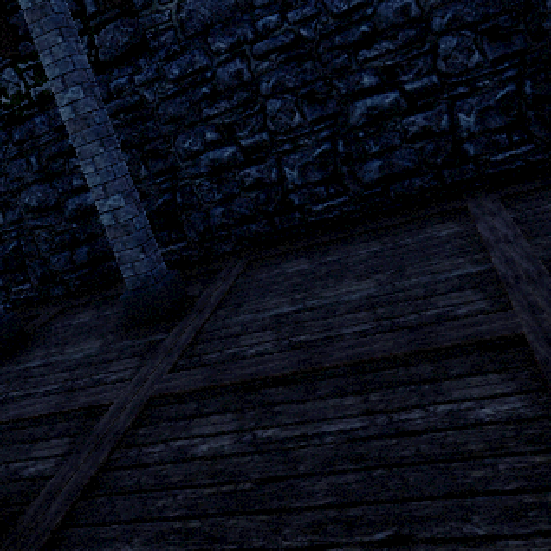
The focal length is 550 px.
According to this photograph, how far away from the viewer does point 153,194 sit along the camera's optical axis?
308 inches

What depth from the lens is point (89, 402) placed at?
15.3 ft

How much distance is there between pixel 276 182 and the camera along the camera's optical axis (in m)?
7.37

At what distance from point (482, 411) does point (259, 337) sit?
2.15 m

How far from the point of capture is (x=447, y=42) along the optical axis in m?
6.35

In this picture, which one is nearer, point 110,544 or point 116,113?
point 110,544

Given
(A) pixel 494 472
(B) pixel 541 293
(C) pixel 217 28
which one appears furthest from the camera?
(C) pixel 217 28

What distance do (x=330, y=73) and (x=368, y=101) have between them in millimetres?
611

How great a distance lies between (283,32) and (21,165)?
4.66m

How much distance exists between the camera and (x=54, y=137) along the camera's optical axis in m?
8.06

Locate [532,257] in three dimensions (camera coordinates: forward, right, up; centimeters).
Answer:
(455, 196, 19)

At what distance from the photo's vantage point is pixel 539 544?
2345 mm

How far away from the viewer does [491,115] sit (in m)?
6.52

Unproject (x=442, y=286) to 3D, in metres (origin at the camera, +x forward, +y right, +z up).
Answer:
(4.66, 1.31, -0.04)

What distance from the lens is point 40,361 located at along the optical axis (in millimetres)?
6192

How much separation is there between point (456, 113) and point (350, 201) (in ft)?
5.45

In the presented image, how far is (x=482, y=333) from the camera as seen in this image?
3753 mm

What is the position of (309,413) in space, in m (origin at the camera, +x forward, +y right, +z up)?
(3.60, 0.18, -0.79)

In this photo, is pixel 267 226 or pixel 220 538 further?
pixel 267 226

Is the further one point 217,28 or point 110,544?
point 217,28

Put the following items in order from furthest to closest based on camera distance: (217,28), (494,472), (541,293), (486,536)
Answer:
(217,28), (541,293), (494,472), (486,536)

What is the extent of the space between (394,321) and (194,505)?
1.99 meters

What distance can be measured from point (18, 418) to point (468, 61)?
603 cm
